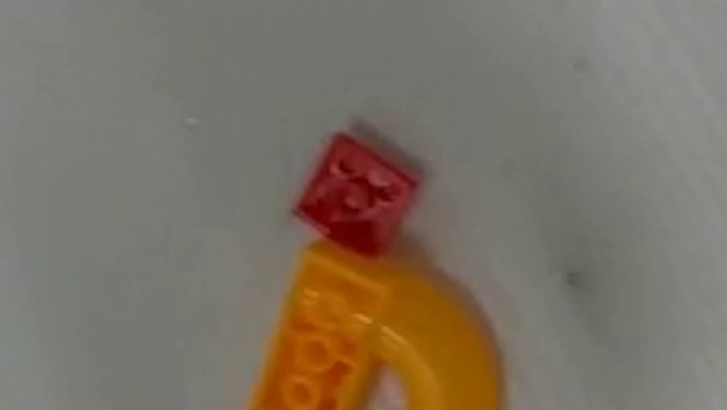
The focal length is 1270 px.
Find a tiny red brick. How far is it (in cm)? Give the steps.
Pixel: (360, 193)
Edge pixels: (315, 175), (401, 218)
Size in the image = √((401 − 315)² + (218 − 175)²) = 96 px
Actual size ≈ 1.6 cm
Distance = focal length × actual size ÷ size in the image = 1270 × 1.6 ÷ 96 = 21.2 cm
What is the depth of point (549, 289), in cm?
21.3
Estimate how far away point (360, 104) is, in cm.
21.2
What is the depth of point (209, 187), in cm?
22.0
